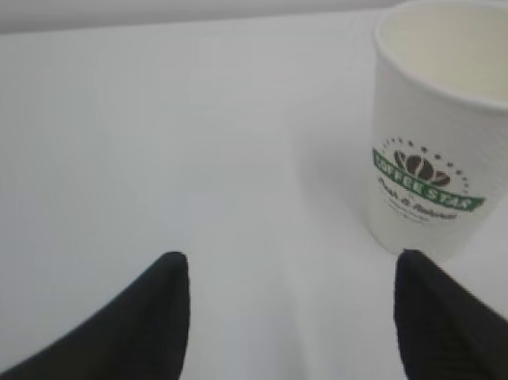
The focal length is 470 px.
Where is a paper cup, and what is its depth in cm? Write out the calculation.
Location: (479, 78)
Opposite edges: (475, 228), (485, 2)
Size in the image = sqrt((485 - 475)^2 + (228 - 2)^2) = 226 px
Physical size: about 10.6 cm
Depth = focal length * physical size / size in the image = 470 * 10.6 / 226 = 22.0 cm
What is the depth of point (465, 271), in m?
0.247
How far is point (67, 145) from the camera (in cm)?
31.1
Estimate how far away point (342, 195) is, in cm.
28.4
